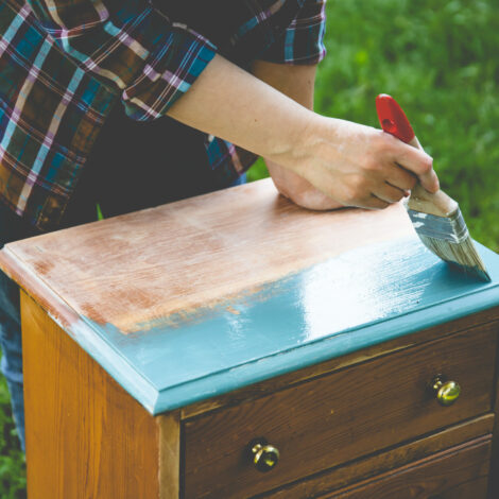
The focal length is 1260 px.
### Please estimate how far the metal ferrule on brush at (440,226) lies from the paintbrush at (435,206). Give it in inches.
0.9

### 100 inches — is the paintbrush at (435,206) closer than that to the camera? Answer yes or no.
yes

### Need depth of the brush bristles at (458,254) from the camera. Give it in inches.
47.3

